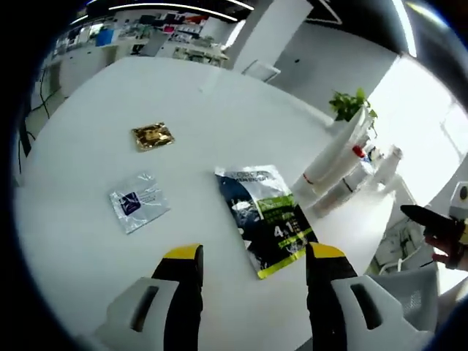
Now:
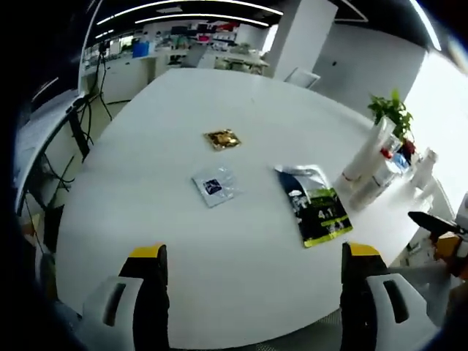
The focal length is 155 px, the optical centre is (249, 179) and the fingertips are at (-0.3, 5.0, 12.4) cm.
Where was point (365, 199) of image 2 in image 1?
[333, 206]
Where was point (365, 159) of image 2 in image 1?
[334, 158]
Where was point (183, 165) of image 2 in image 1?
[101, 174]
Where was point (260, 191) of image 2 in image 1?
[193, 205]
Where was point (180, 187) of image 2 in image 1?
[92, 206]
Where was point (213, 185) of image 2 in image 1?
[131, 201]
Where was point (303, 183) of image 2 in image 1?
[253, 191]
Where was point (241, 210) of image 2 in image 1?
[166, 235]
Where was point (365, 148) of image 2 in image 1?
[334, 146]
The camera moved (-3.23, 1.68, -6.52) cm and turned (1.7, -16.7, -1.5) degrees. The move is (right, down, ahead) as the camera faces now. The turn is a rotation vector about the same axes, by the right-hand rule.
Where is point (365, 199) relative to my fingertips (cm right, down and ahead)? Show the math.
In image 1: (333, 206)
Lens distortion: too large to triangulate
Estimated depth: about 24.4 cm
Right of the camera: about 22.9 cm
Down from the camera: about 3.9 cm
From the fingertips = (right, down, depth) - fingertips = (22.9, 3.9, 24.4) - (-0.3, 5.0, 12.4) = (23.2, -1.1, 12.0) cm
Between the fingers? no
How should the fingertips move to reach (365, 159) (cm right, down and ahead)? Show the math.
In image 1: (334, 158)
Lens distortion: too large to triangulate
Estimated depth: about 23.4 cm
Right of the camera: about 22.2 cm
Down from the camera: about -3.8 cm
From the fingertips = (right, down, depth) - fingertips = (22.2, -3.8, 23.4) - (-0.3, 5.0, 12.4) = (22.5, -8.8, 11.0) cm
Between the fingers? no
